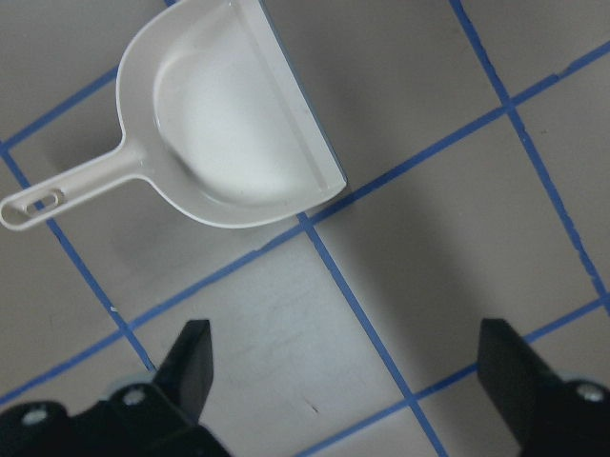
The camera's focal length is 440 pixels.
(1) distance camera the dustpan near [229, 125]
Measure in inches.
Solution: I'd say 17.3 inches.
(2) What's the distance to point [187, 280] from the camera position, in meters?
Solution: 0.485 meters or so.
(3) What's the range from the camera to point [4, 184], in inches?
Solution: 19.2 inches from the camera.
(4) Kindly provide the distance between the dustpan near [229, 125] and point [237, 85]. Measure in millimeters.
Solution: About 41 millimeters apart.
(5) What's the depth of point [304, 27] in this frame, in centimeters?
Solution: About 45.5 centimeters from the camera.
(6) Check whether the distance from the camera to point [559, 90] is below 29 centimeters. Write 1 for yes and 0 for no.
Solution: 0
